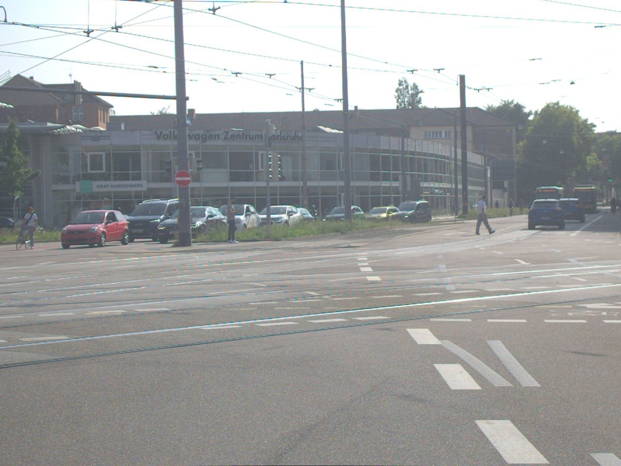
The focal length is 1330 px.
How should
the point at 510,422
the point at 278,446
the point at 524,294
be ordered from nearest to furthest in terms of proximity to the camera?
the point at 278,446 < the point at 510,422 < the point at 524,294

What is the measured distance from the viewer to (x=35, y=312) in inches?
738

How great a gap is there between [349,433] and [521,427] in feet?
4.04

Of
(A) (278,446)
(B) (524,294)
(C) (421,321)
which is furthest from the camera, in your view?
(B) (524,294)

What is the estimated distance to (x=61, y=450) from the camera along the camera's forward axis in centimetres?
830

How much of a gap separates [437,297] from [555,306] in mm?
2496

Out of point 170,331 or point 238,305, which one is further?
point 238,305

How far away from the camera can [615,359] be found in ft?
41.8

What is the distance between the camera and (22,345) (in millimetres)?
14132

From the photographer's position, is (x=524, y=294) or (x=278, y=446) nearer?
(x=278, y=446)

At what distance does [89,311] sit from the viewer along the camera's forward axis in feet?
61.3

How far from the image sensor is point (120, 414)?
383 inches

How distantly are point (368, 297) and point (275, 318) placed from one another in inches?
145

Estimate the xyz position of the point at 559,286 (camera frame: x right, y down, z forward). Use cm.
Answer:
(412, 87, 2210)

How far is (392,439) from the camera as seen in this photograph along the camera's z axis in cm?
884

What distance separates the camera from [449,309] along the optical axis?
17.8 m

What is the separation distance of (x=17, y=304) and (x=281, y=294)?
13.6ft

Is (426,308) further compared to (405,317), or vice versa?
(426,308)

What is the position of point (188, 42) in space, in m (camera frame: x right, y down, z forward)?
(-4.38, -6.75, 47.50)

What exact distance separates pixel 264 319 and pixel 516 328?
10.5 feet

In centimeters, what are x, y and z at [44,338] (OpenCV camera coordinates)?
(-298, 118, 1490)

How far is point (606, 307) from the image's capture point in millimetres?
17990

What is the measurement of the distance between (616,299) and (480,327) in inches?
172
